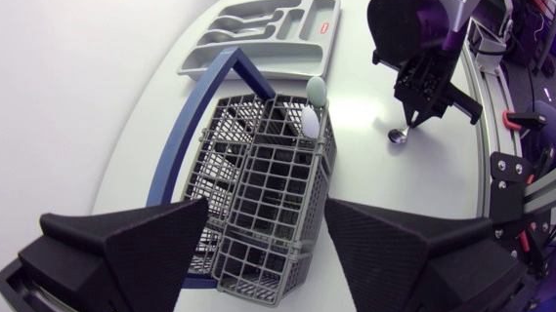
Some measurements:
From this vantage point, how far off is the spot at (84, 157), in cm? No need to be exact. From the lens, the spot at (84, 157) is about 47cm away.
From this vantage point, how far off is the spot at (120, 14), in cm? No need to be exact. From the lens, the spot at (120, 14) is about 46cm away.
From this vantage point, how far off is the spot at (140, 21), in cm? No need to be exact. From the lens, the spot at (140, 21) is about 53cm away.
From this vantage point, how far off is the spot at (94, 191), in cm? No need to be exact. From the lens, the spot at (94, 191) is about 51cm away.
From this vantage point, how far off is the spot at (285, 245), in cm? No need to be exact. From the lens, the spot at (285, 245) is about 20cm away.
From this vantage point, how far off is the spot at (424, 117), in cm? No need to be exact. From the lens, the spot at (424, 117) is about 26cm away.
